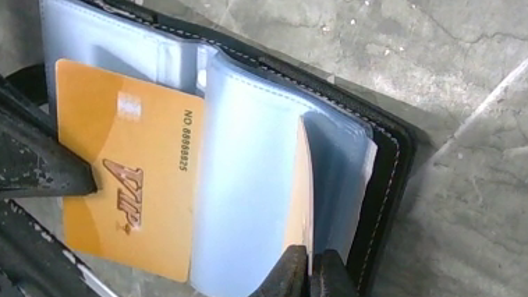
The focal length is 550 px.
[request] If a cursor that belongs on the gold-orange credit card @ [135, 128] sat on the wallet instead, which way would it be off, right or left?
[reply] right
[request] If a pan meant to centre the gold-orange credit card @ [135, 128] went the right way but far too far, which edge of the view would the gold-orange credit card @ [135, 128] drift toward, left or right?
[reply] right
